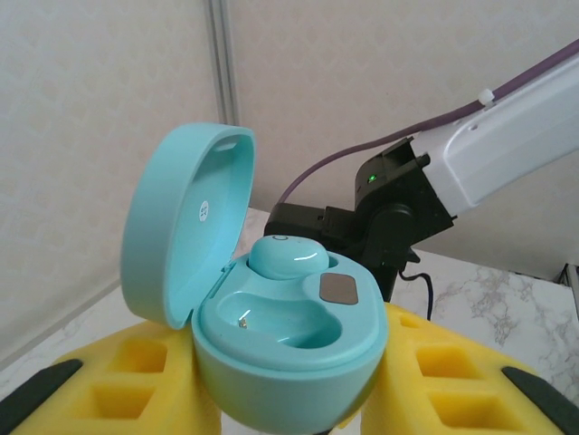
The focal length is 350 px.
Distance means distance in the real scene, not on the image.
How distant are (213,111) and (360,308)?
0.80 m

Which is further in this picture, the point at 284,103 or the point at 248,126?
the point at 248,126

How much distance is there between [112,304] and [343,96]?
571 millimetres

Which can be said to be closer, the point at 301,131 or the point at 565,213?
the point at 565,213

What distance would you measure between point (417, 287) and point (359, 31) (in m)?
0.46

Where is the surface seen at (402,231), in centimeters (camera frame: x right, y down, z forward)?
(8.4, 1.1, 25.8)

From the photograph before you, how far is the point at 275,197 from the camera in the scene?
90.2 centimetres

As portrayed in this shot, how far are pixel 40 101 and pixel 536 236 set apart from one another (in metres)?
0.84

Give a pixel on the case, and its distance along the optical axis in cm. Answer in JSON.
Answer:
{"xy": [289, 362], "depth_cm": 5.5}

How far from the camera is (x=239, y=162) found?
9.3 cm

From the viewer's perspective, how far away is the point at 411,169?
25.0 centimetres

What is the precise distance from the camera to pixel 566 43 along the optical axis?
0.50 m

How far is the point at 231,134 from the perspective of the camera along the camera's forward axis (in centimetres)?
7.1

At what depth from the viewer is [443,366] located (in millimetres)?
67

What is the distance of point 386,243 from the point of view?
0.27 meters

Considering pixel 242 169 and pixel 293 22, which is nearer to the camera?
pixel 242 169

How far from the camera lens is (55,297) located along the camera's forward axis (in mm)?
571

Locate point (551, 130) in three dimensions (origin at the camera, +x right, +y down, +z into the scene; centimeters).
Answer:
(17.2, -5.6, 22.7)
